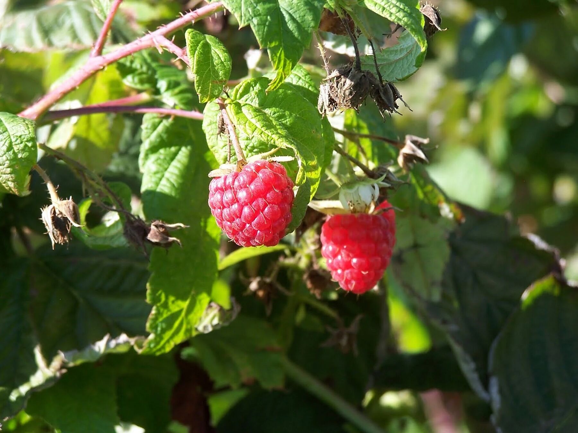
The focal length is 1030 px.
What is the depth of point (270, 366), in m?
0.31
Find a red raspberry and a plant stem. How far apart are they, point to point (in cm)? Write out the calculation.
Red raspberry: pixel (358, 248), depth: about 24.7 cm
Plant stem: pixel (118, 109), depth: about 24.9 cm
Gap across the image: about 6.7 cm
Depth gap = 24.9 - 24.7 = 0.2 cm
Distance = sqrt(gap across the image^2 + depth gap^2) = sqrt(6.7^2 + 0.2^2) = 6.7 cm
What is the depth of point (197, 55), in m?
0.22
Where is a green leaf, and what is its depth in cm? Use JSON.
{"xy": [188, 207], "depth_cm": 25.4}
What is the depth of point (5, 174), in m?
0.23
